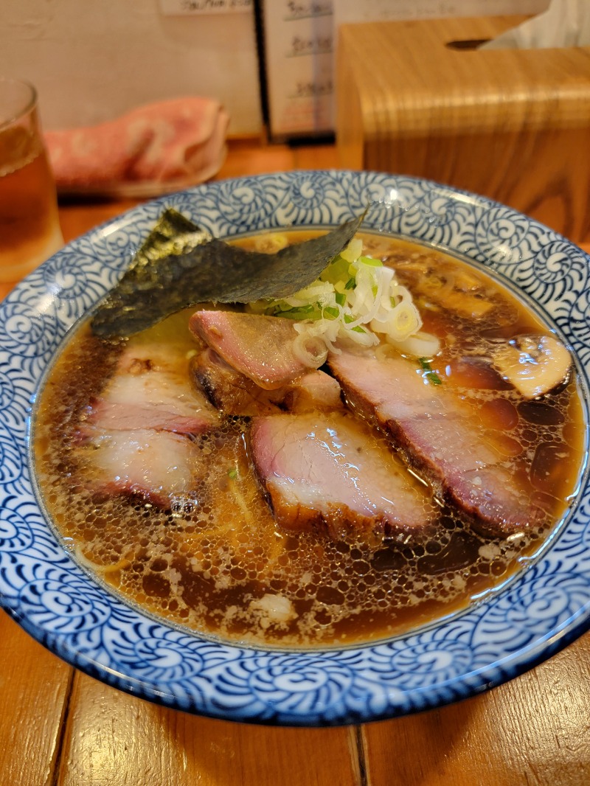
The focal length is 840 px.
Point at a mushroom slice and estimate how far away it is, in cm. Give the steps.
Location: (533, 364)
Endpoints: (493, 360), (570, 368)
Apparent size = sqrt((570 - 493)^2 + (368 - 360)^2) = 77 px
Real size ≈ 2.9 cm
Depth = focal length * real size / apparent size = 840 * 2.9 / 77 = 31.6 cm
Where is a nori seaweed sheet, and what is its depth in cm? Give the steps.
Location: (207, 273)
Endpoints: (98, 307), (355, 231)
Apparent size = sqrt((355 - 98)^2 + (307 - 231)^2) = 268 px
Real size ≈ 11.0 cm
Depth = focal length * real size / apparent size = 840 * 11.0 / 268 = 34.5 cm
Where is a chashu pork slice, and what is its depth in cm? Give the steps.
Location: (437, 439)
Endpoints: (343, 352), (530, 524)
Apparent size = sqrt((530 - 343)^2 + (524 - 352)^2) = 254 px
Real size ≈ 8.8 cm
Depth = focal length * real size / apparent size = 840 * 8.8 / 254 = 29.1 cm
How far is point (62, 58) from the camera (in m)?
0.458
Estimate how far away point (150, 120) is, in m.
0.460
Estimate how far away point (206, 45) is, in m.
0.459
